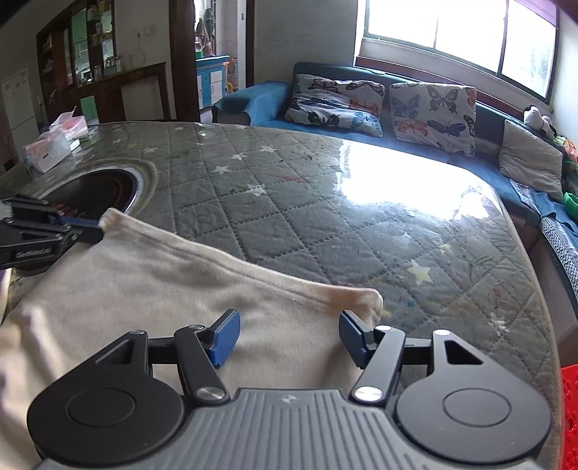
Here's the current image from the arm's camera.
Between point (x=260, y=376) and point (x=91, y=235), the one that comes first in depth is point (x=260, y=376).
Of the quilted worktop at (x=325, y=217) and point (x=237, y=381), nearest the camera position is point (x=237, y=381).
The camera sees the dark clamp at (x=78, y=231) at a depth of 0.201 meters.
The z-distance from the camera to point (x=306, y=215) is 0.263 meters.
In this image, the depth of point (x=315, y=316) is roughly 0.175 meters.
